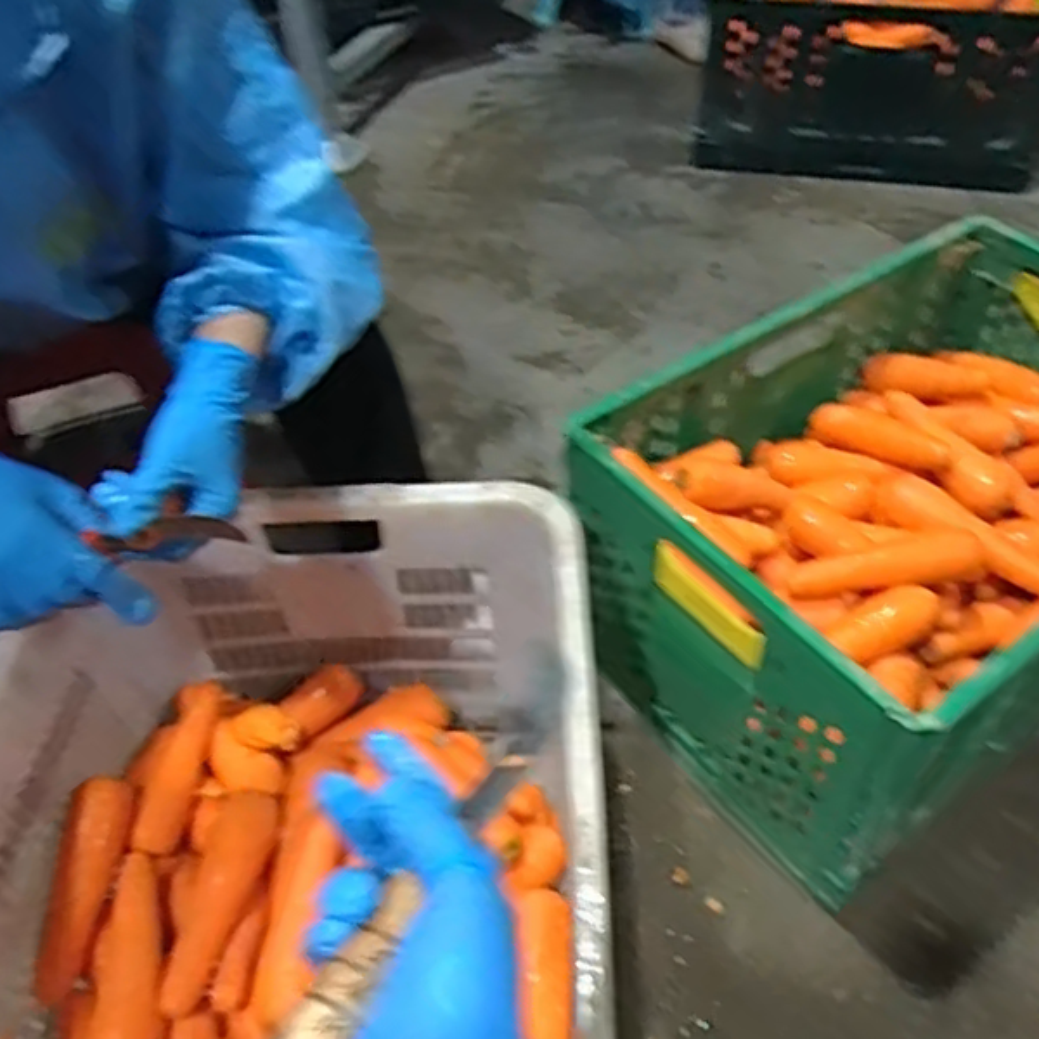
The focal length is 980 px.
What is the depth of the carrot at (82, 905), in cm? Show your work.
Edges: (108, 776), (50, 1009)
Actual size ≈ 18.3 cm
Size in pixels = √((108 − 50)² + (1009 − 776)²) = 240 px
Distance = focal length × actual size / size in pixels = 980 × 18.3 / 240 = 74.7 cm
